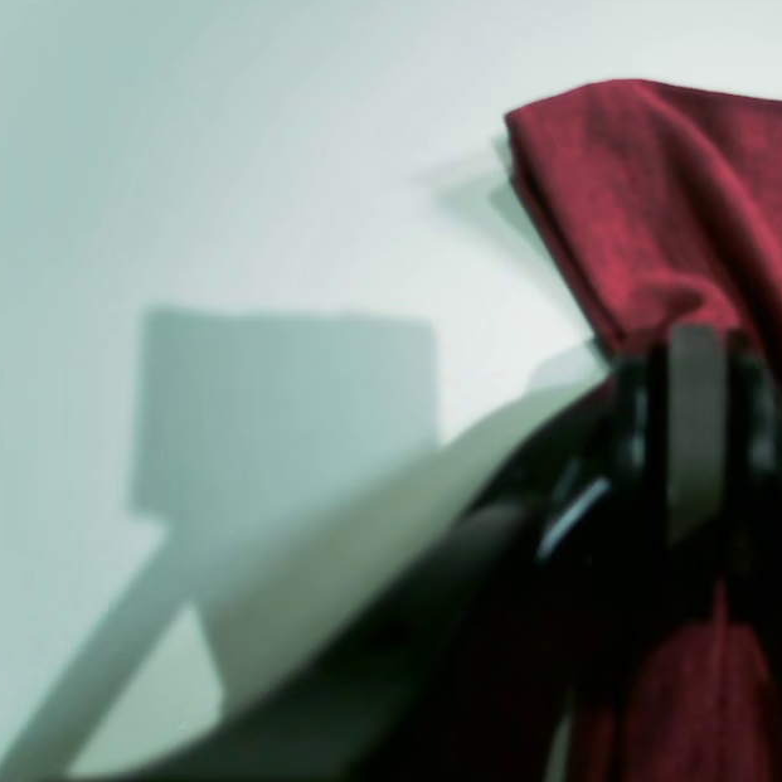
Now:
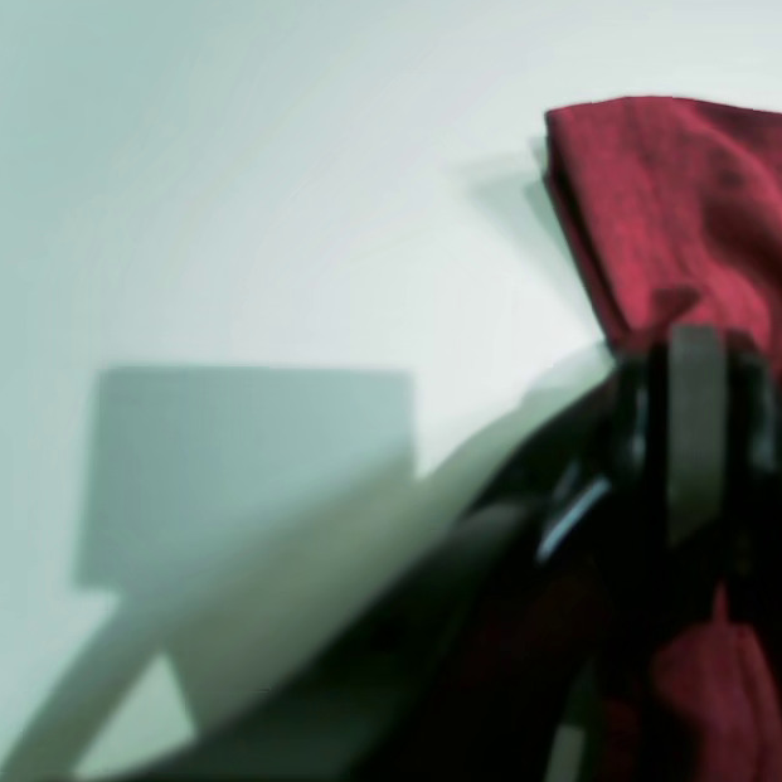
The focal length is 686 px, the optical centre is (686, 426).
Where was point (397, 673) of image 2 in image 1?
on the gripper
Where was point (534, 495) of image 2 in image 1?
on the gripper
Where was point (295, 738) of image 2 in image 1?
on the gripper
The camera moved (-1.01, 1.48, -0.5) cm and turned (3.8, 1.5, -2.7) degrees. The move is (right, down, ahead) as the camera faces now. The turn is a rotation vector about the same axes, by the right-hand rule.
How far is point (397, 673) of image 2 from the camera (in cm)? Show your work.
Same point in image 1: it moves with the camera, so can't triangulate
Depth ≈ 5.8 cm
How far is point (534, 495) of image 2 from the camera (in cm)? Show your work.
Same point in image 1: it moves with the camera, so can't triangulate
Depth ≈ 8.4 cm
